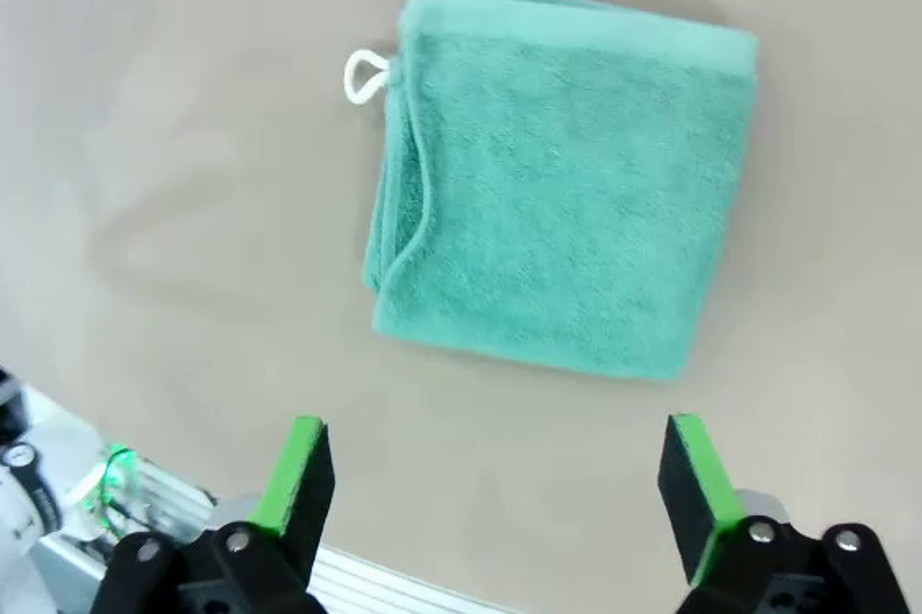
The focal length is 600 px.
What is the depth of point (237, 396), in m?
0.398
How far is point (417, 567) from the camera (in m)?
0.411
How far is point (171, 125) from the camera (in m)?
0.341
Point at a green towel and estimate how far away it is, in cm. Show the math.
Pixel: (565, 142)
Edge pixels: (386, 151), (727, 211)
Span in the image = √((727 - 386)² + (211 - 151)²) = 346 px
Real span ≈ 16.7 cm
Depth = focal length × real span / span in the image = 600 × 16.7 / 346 = 29.0 cm
